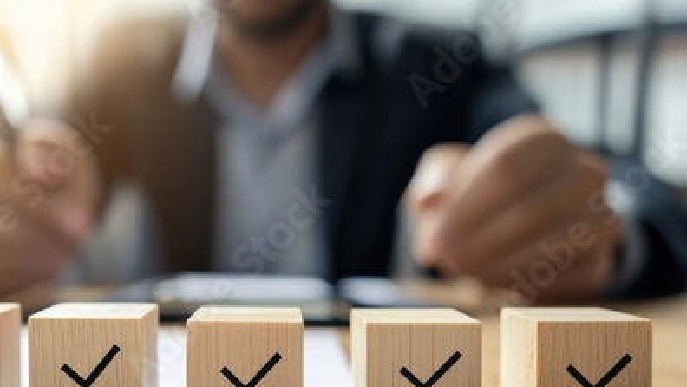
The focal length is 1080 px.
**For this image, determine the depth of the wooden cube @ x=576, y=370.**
11.0in

